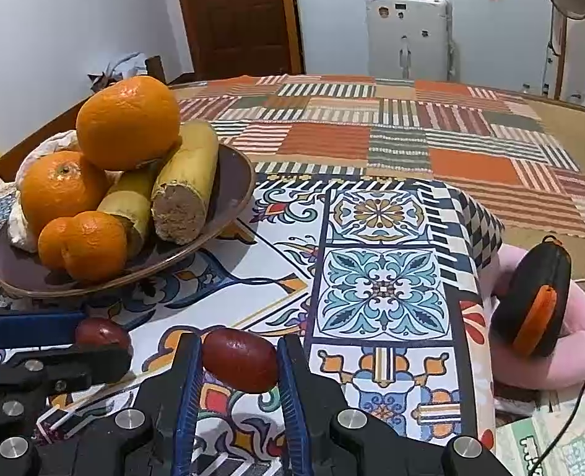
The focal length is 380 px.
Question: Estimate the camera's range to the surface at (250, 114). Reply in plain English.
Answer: Relative to the camera, the surface at (250, 114) sits at a depth of 37.7 in.

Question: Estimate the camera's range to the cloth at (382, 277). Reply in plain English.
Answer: Relative to the camera, the cloth at (382, 277) sits at a depth of 7.7 in.

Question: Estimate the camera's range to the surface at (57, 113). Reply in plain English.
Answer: Relative to the camera, the surface at (57, 113) sits at a depth of 59.9 in.

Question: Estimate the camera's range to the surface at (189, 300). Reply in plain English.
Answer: Relative to the camera, the surface at (189, 300) sits at a depth of 7.6 in.

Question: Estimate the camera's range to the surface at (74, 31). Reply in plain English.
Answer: Relative to the camera, the surface at (74, 31) sits at a depth of 60.2 in.

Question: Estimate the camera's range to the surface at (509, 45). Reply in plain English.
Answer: Relative to the camera, the surface at (509, 45) sits at a depth of 63.2 in.

